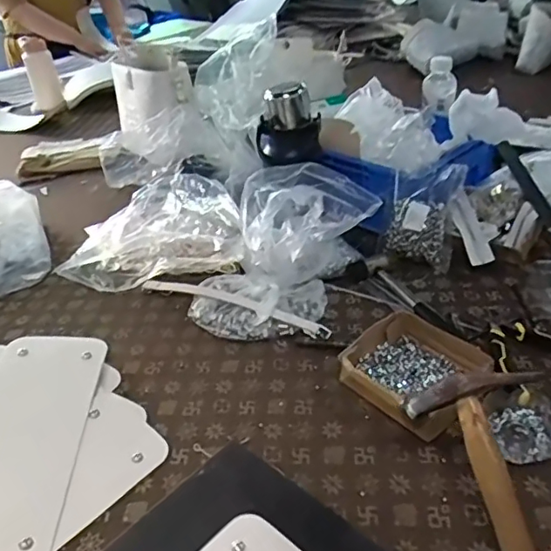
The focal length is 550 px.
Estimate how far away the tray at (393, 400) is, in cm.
65.0
